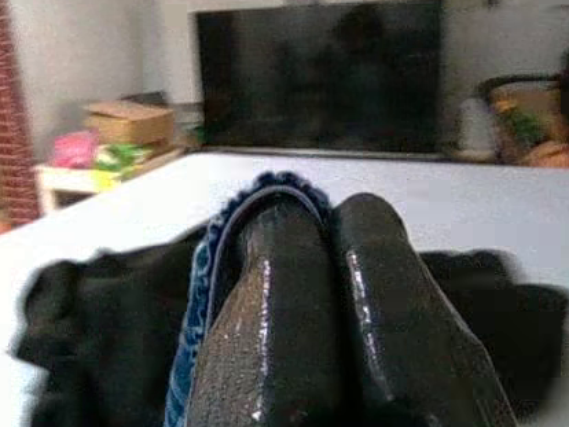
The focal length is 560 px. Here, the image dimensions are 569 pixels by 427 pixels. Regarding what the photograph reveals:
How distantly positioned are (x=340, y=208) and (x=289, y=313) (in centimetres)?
3.9

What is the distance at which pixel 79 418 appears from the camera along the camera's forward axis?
29.4 cm

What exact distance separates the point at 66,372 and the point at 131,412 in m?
0.06

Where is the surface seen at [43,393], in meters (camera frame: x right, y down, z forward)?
(-0.137, 0.102, 0.319)

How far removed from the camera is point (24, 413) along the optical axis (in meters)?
0.36

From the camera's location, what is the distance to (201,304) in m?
0.10

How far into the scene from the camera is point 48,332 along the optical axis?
0.36 m

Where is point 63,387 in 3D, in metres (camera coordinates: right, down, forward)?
(-0.122, 0.096, 0.309)

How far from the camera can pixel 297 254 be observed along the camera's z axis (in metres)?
0.07

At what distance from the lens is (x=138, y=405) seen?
286 mm

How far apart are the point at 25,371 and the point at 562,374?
1.214ft

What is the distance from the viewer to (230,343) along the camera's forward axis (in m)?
0.06

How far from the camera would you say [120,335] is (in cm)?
31.3

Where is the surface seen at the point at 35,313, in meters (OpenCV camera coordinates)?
(-0.175, 0.070, 0.391)

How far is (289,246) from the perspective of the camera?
7.7 cm

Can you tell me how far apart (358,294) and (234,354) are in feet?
0.06
